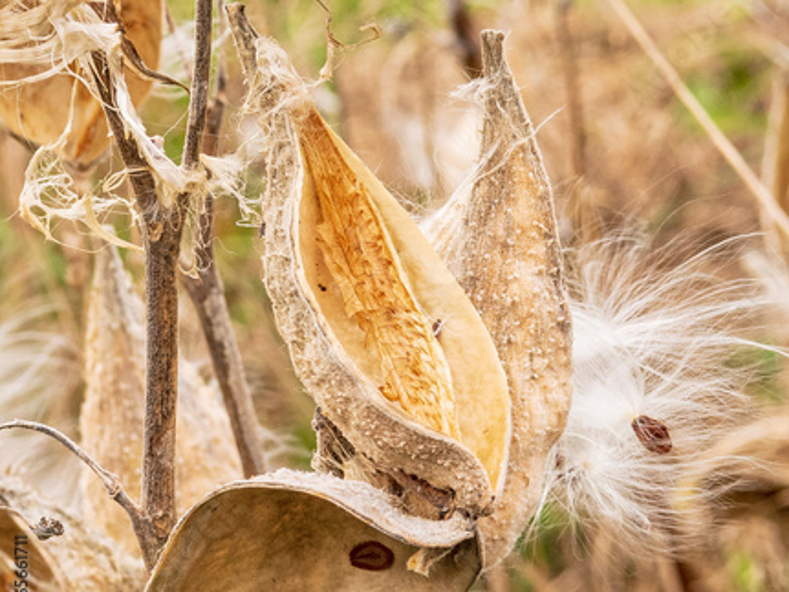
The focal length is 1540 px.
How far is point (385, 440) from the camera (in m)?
0.27
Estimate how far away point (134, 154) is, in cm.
27.7
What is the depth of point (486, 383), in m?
0.29
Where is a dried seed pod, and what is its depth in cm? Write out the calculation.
Location: (513, 288)
Opposite edges: (495, 32), (513, 545)
Span in pixels = √((513 - 495)² + (545 - 32)²) = 513 px
Actual span ≈ 10.0 cm
Distance from the camera = focal length × actual span / span in pixels = 1540 × 10.0 / 513 = 30.0 cm
